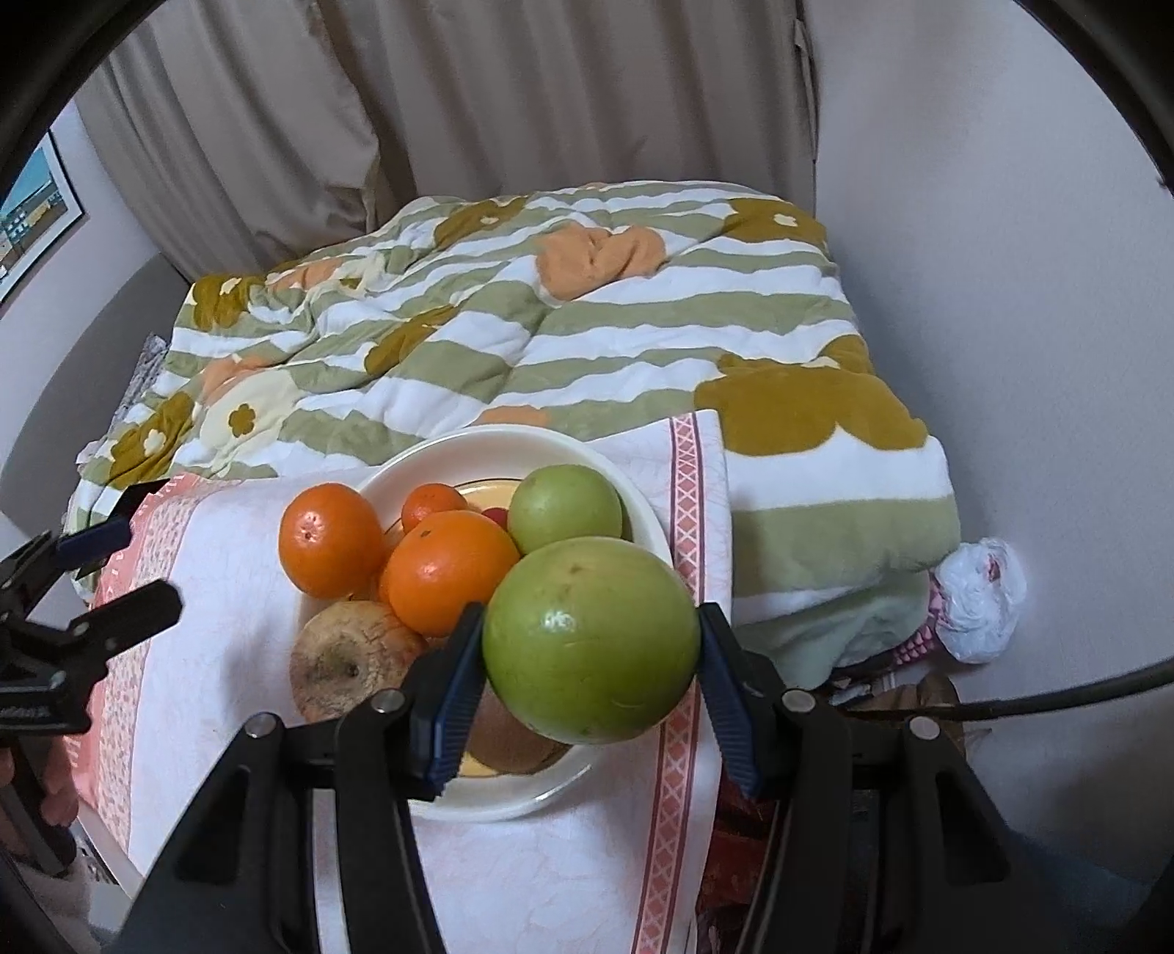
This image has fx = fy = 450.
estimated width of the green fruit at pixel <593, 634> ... 0.05 m
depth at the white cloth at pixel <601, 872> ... 0.15 m
